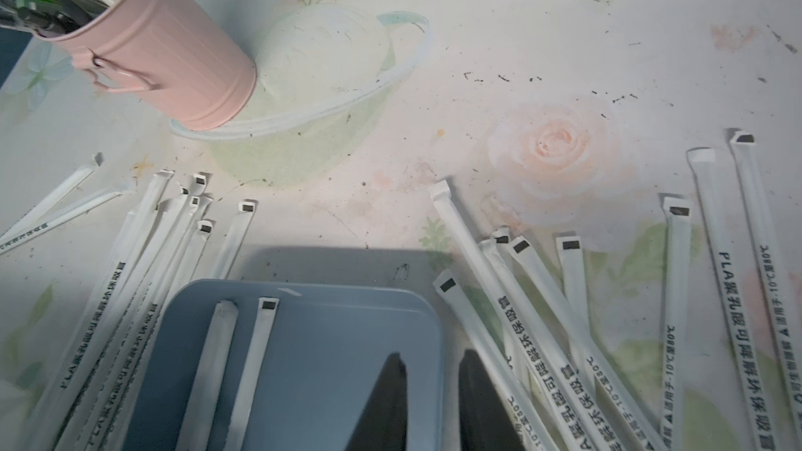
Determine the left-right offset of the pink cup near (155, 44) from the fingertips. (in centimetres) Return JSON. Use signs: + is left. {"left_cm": 20.7}
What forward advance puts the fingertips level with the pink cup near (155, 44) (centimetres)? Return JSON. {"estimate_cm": 19.9}
